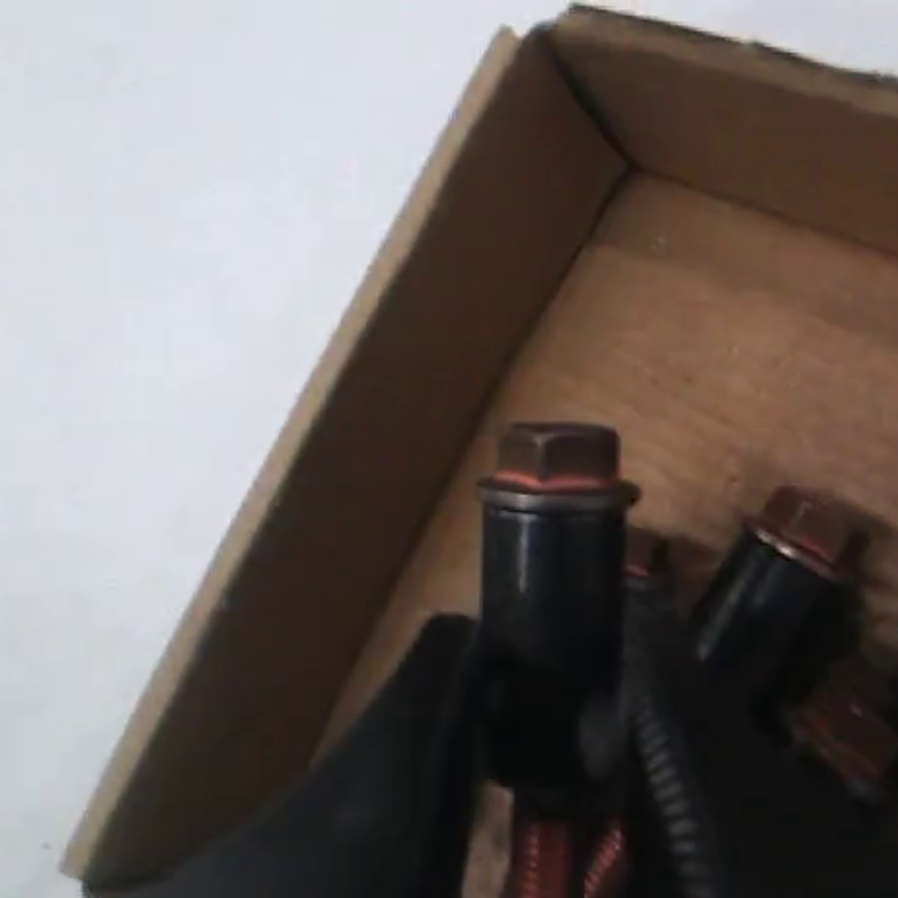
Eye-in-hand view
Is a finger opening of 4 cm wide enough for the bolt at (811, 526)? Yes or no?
Yes.
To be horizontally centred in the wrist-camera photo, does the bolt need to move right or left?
Left.
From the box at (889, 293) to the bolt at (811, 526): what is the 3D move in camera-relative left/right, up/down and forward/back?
1.5 cm to the left, 3.7 cm down and 1.0 cm back.
